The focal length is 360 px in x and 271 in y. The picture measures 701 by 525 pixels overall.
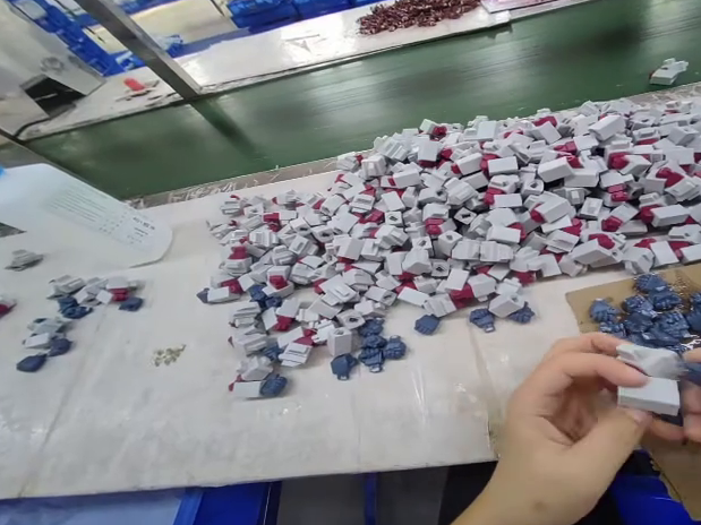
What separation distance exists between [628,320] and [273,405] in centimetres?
28.4

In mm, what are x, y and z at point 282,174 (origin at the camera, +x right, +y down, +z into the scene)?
(-88, -162, 518)

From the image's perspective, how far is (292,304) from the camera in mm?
347

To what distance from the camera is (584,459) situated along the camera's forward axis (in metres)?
0.15

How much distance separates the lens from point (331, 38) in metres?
0.83

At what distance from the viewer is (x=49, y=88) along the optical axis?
127.8cm

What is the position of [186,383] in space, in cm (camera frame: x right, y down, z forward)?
(-13.6, 13.9, 37.2)

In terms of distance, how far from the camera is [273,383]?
31.3 centimetres

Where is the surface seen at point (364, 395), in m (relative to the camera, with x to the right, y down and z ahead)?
(0.014, 0.133, 0.288)

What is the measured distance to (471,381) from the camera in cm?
25.8

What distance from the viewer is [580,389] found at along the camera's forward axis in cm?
18.7

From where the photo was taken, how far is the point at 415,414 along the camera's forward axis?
0.26 metres

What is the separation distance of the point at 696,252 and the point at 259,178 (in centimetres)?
51.3

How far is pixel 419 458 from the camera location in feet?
0.81
